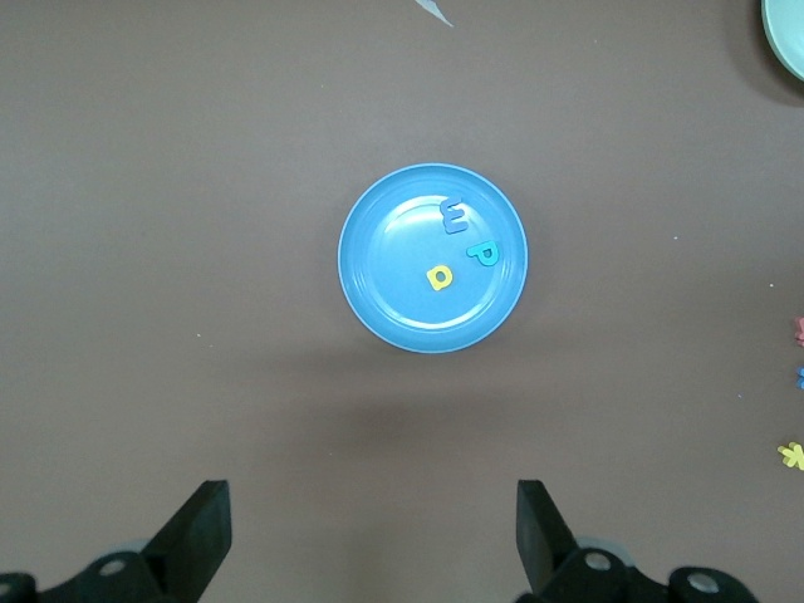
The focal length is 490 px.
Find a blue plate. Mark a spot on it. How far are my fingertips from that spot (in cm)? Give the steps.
Where the fingertips would meet: at (375, 491), depth: about 16.4 cm
Blue plate: at (434, 245), depth: about 52.3 cm
Ahead = object depth - fingertip depth = 52.3 - 16.4 = 35.9 cm
Right of the fingertips: about 4.0 cm
Down from the fingertips: about -12.8 cm
Total distance = sqrt(ahead^2 + right^2 + down^2) = sqrt(35.9^2 + 4.0^2 + (-12.8)^2) = 38.3 cm
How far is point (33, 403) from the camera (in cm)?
55.8
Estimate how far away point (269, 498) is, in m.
0.571
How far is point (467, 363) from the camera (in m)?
0.547
